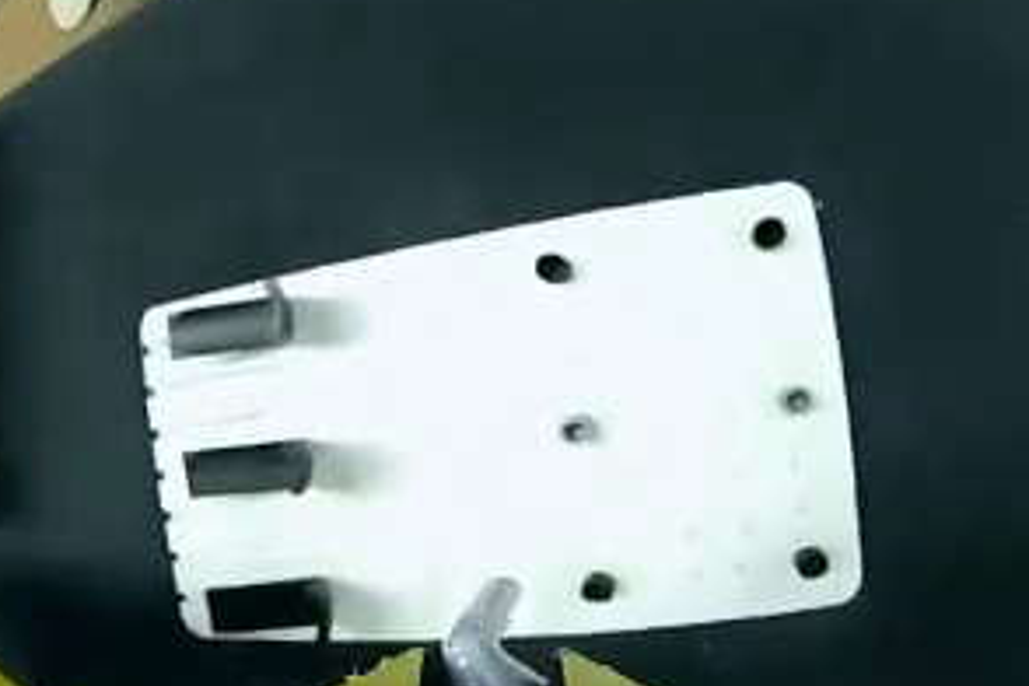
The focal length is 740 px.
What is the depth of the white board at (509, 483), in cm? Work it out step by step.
Actual size ≈ 15.6 cm
Edges: (472, 241), (533, 635)
Size in the image = √((533 − 472)² + (635 − 241)²) = 399 px
Distance = focal length × actual size / size in the image = 740 × 15.6 / 399 = 28.9 cm
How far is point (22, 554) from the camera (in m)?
0.367
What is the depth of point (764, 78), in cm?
25.9
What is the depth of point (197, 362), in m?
0.318
